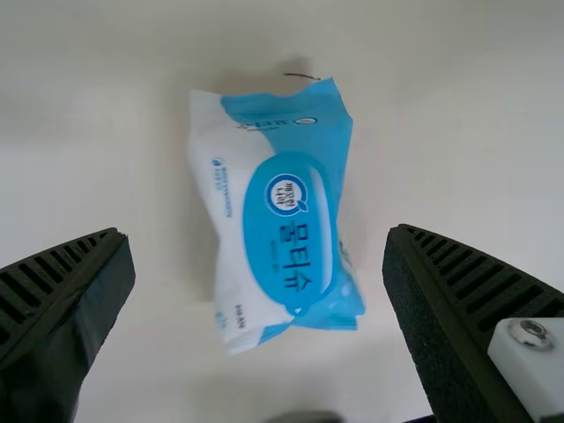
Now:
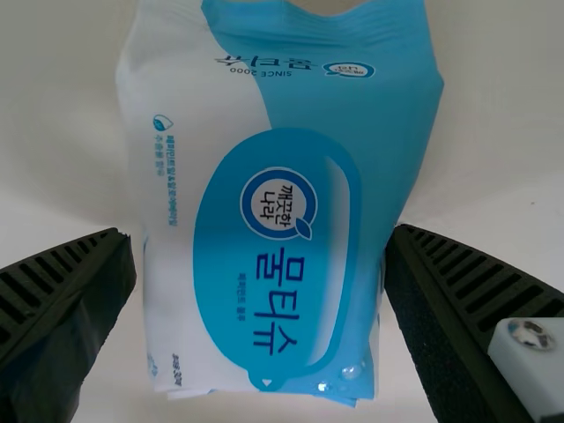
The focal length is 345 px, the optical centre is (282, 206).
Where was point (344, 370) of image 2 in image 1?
[342, 290]
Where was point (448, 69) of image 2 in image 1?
[354, 109]
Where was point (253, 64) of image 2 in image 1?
[258, 126]
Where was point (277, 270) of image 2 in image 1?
[292, 235]
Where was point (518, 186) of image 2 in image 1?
[412, 168]
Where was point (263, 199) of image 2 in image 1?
[277, 193]
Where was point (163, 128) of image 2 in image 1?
[219, 164]
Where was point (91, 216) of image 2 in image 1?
[150, 243]
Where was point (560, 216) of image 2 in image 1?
[441, 182]
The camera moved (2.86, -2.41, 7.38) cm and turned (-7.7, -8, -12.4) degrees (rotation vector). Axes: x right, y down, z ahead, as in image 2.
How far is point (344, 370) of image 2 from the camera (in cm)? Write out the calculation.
In image 1: (342, 290)
Lens distortion: small
Without the rotation = (342, 290) rotated by (7.7, 8, 12.4) degrees = (376, 260)
Parallax in y = 260 − 370 = -110 px
Pixels from centre = 260 − 206 = 54 px
Depth = (focal length × move down − pixels from centre × move ahead) / parallax = (345 × (-2.41) − 54 × 7.38) / (-110) = (-831.45 − 398.52) / (-110) = -1229.97 / (-110) = 11.2 cm
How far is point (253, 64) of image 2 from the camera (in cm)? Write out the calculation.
In image 1: (258, 126)
Lens distortion: small
Without the rotation = (258, 126) rotated by (7.7, 8, 12.4) degrees = (330, 77)
Parallax in x = 330 − 253 = 77 px
Pixels from centre = 330 − 282 = 48 px
Depth = (focal length × move right − pixels from centre × move ahead) / parallax = (345 × 2.86 − 48 × 7.38) / 77 = (986.7 − 354.24) / 77 = 632.46 / 77 = 8.2 cm
